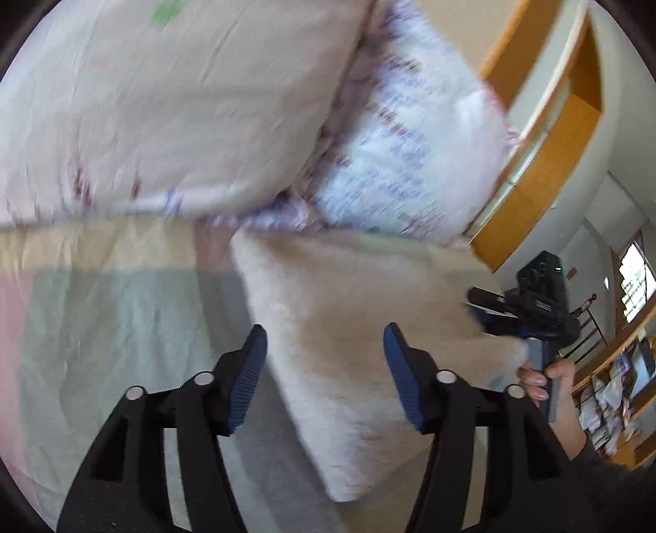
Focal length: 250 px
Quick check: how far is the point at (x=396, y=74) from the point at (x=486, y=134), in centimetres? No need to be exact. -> about 21cm
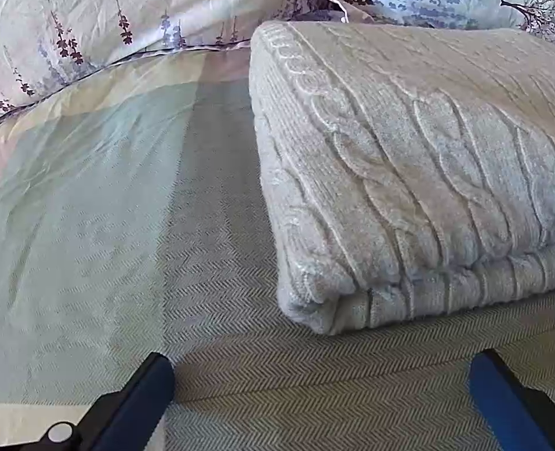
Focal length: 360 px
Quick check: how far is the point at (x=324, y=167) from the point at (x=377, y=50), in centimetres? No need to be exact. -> about 7cm
